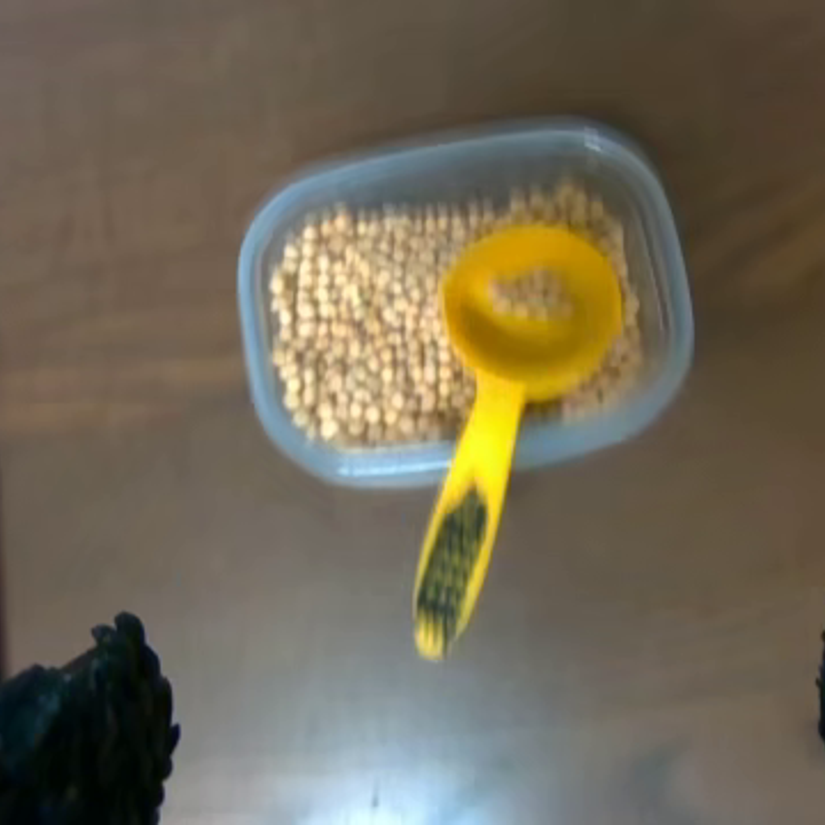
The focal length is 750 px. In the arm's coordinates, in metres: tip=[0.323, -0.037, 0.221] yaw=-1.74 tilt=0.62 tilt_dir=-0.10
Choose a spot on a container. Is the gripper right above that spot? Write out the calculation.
Container: pixel (466, 163)
Spot straight below the gripper: (496, 589)
Offset right in the image: about -0.010 m
Offset up in the image: about 0.156 m
Image right, in the arm's axes = (cos(yaw), sin(yaw)) = (cos(-1.74), sin(-1.74)) = (-0.168, -0.986)
Image up, in the arm's axes = (-sin(yaw), cos(yaw)) = (0.986, -0.168)
Move = offset right * image right + offset up * image up = -0.010 * (-0.168, -0.986) + 0.156 * (0.986, -0.168) = (0.155, -0.016) m
New position = tip + move = (0.323, -0.037) + (0.155, -0.016) = (0.478, -0.053) m
Length of the move = sqrt(0.155^2 + (-0.016)^2) = 0.156 m
Lined up (within 0.02 m)? 0.156 >= 0.02, so no
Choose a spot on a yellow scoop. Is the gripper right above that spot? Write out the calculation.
Yellow scoop: pixel (528, 354)
Spot straight below the gripper: (496, 589)
Offset right in the image: about 0.012 m
Offset up in the image: about 0.087 m
Image right, in the arm's axes = (cos(yaw), sin(yaw)) = (cos(-1.74), sin(-1.74)) = (-0.168, -0.986)
Image up, in the arm's axes = (-sin(yaw), cos(yaw)) = (0.986, -0.168)
Move = offset right * image right + offset up * image up = 0.012 * (-0.168, -0.986) + 0.087 * (0.986, -0.168) = (0.084, -0.026) m
New position = tip + move = (0.323, -0.037) + (0.084, -0.026) = (0.407, -0.063) m
Length of the move = sqrt(0.084^2 + (-0.026)^2) = 0.088 m
Lined up (within 0.02 m)? 0.088 >= 0.02, so no
